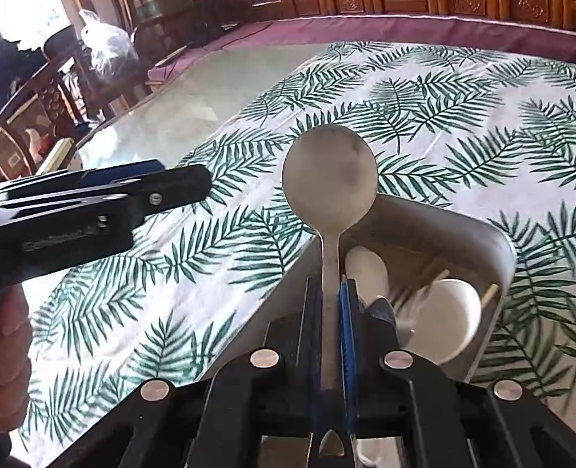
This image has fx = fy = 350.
### which is deeper the surface at column 436, row 247 or the surface at column 540, row 466
Answer in a sentence.
As for the surface at column 436, row 247 and the surface at column 540, row 466, the farther away is the surface at column 436, row 247.

### what depth is the surface at column 376, row 215 at
Answer in a sentence.
The range from the camera to the surface at column 376, row 215 is 24.0 cm.

### Using depth, how far is the dull metal spoon seen at column 331, row 184 from the surface at column 540, row 466? Answer in a sentence.
From the dull metal spoon seen at column 331, row 184 to the surface at column 540, row 466 it is 12.4 cm.

### depth of the dull metal spoon seen at column 331, row 184
Answer in a sentence.
The distance between the lens and the dull metal spoon seen at column 331, row 184 is 14.4 cm.

### If you measured straight from the surface at column 376, row 215 to the surface at column 184, row 40 with a ruler, what would you get? Answer in a sentence.
A string stretched from the surface at column 376, row 215 to the surface at column 184, row 40 would measure 167.9 cm.

### Please compare the surface at column 95, row 224 and the surface at column 92, row 304 and say which is nearer to the camera. Answer in a sentence.
From the camera's viewpoint, the closer of the surface at column 95, row 224 and the surface at column 92, row 304 is the surface at column 95, row 224.

